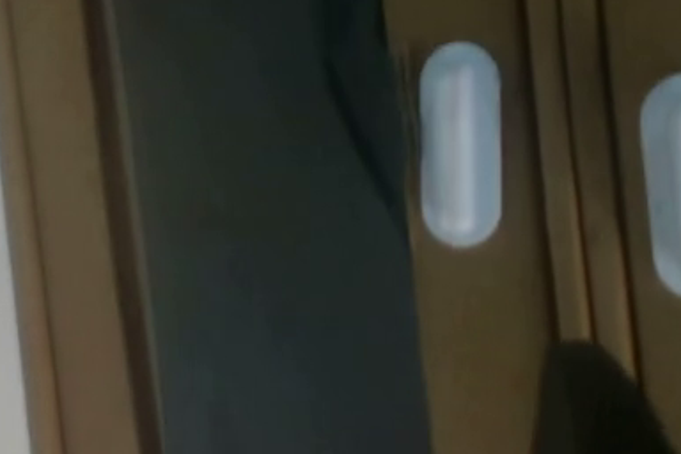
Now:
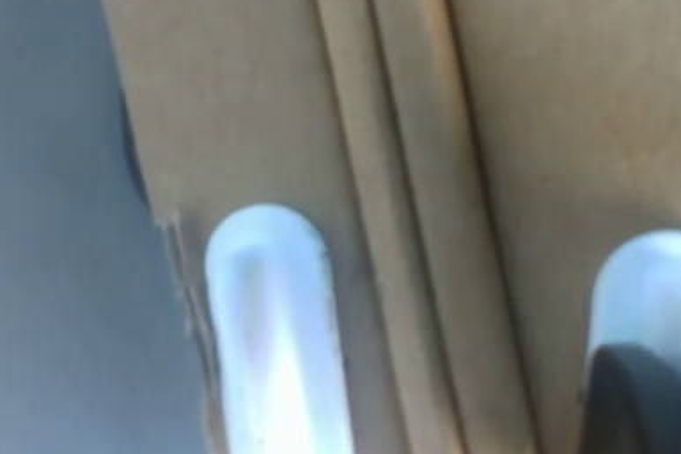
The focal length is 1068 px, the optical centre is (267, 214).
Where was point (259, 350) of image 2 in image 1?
[451, 131]
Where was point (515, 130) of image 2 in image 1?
[629, 3]
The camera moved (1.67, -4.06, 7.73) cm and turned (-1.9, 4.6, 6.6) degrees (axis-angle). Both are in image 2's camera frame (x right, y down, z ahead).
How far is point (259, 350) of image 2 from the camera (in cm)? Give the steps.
Match in image 1: (451, 131)
Lens distortion: small
Without the rotation = (451, 131) rotated by (1.9, -4.6, -6.6) degrees = (352, 81)
Shift in y = 81 - 350 = -269 px
Pixels from centre = 81 - 214 = -133 px
Depth = (focal length * move down - pixels from centre * move ahead) / shift = (1068 * (-4.06) - (-133) * 7.73) / (-269) = (-4336.08 - (-1028.09)) / (-269) = -3307.99 / (-269) = 12.3 cm
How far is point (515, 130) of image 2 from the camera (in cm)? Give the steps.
Match in image 1: (629, 3)
Lens distortion: small
Without the rotation = (629, 3) rotated by (1.9, -4.6, -6.6) degrees = (510, -64)
Shift in y = -64 - 130 = -194 px
Pixels from centre = -64 - 214 = -278 px
Depth = (focal length * move down - pixels from centre * move ahead) / shift = (1068 * (-4.06) - (-278) * 7.73) / (-194) = (-4336.08 - (-2148.94)) / (-194) = -2187.14 / (-194) = 11.3 cm
